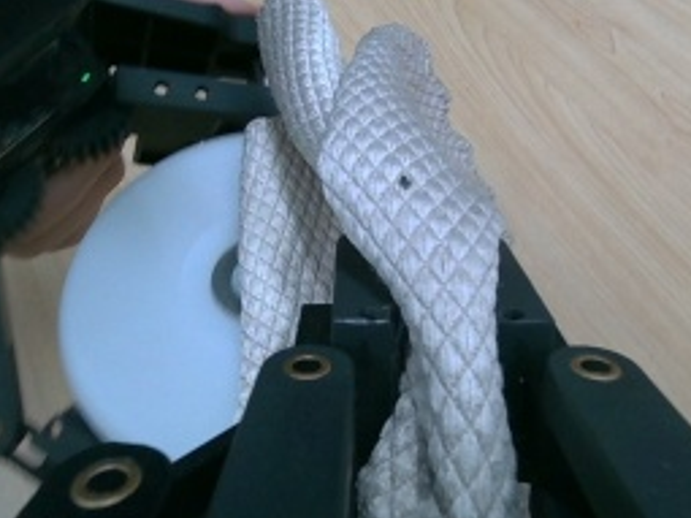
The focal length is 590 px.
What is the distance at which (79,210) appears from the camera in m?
0.178

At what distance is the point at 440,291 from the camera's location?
0.081 meters

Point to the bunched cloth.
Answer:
[399,196]

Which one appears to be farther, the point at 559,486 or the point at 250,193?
the point at 250,193

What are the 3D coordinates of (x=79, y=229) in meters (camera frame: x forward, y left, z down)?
(0.187, 0.083, -0.010)

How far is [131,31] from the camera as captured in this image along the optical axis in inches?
5.92

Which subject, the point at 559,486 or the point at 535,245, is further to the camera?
the point at 535,245

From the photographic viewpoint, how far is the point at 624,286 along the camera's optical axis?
9.89 inches

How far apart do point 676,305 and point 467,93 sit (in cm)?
14.8

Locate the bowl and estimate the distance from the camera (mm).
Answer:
[150,318], 114 mm

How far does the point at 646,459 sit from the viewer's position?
5.6cm

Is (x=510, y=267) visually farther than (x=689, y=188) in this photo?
No

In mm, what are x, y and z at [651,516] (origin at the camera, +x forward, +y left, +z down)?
(49, -26, 22)

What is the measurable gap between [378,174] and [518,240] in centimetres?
19.2

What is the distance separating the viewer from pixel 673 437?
58 mm

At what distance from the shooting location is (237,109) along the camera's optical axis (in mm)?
154

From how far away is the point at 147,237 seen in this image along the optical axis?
122mm

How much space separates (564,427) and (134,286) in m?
0.085

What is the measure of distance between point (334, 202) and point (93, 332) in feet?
0.210
